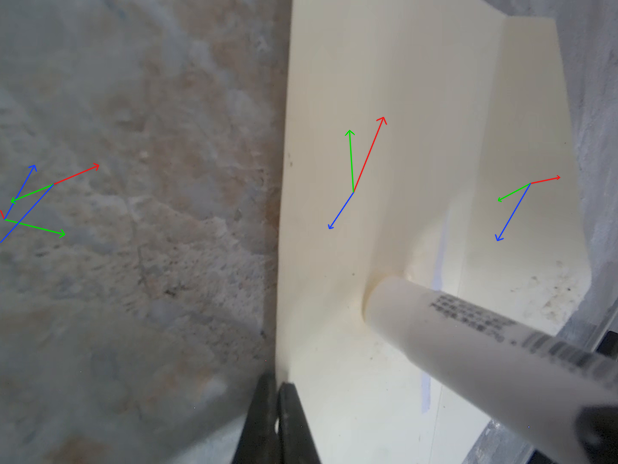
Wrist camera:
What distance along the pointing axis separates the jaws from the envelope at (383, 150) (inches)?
1.4 in.
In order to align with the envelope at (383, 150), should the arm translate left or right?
Right.
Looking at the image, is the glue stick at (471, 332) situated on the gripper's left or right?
Right.
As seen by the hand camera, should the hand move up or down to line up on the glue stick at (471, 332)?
Up.
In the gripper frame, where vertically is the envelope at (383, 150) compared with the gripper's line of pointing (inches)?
Up 2.5 in.
